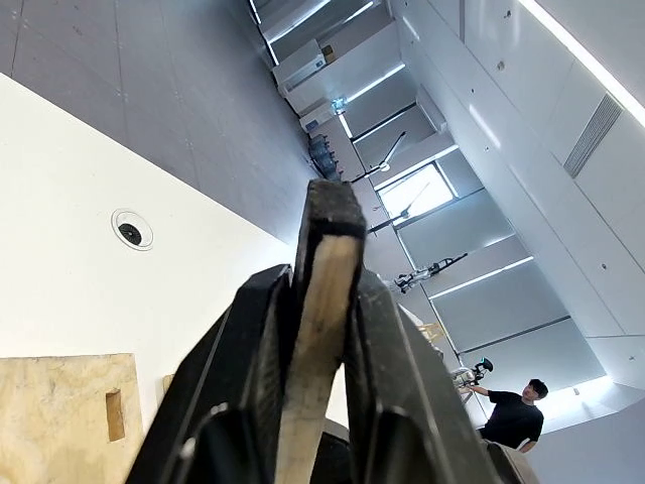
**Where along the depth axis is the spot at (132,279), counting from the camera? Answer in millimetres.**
Approximately 358 millimetres.

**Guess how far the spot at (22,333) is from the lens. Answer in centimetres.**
Approximately 24.3 centimetres.

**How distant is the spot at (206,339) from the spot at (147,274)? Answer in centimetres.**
Approximately 36.2 centimetres.

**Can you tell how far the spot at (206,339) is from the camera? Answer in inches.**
Approximately 2.7 inches.

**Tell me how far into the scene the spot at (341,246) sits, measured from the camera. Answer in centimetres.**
Approximately 6.9 centimetres.

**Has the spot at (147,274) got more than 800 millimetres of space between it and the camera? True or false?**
False.

